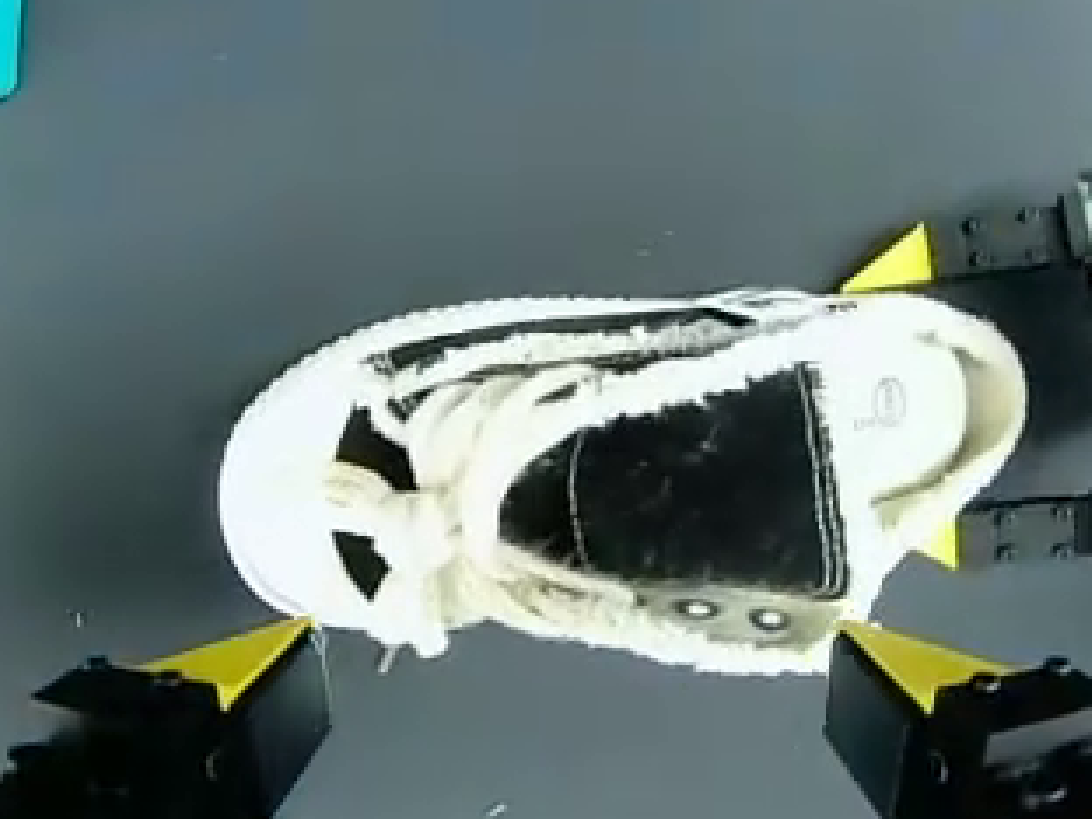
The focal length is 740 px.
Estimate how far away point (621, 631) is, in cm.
16.3
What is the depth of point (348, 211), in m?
0.25
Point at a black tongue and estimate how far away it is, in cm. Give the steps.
Pixel: (708, 491)
Endpoints: (506, 534), (834, 480)
Size in pixels = √((834 - 506)² + (534 - 480)²) = 332 px
True size ≈ 7.7 cm
Depth = focal length × true size / size in pixels = 740 × 7.7 / 332 = 17.2 cm
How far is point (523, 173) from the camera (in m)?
0.25
